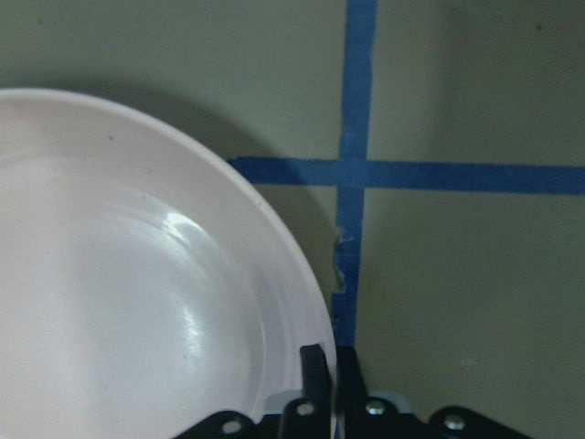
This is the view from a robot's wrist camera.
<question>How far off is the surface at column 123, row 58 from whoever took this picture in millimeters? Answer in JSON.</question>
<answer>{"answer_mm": 147}</answer>
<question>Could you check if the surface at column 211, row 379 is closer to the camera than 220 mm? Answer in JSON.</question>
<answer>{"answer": true}</answer>
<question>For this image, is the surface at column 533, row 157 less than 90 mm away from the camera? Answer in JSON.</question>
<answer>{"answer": false}</answer>
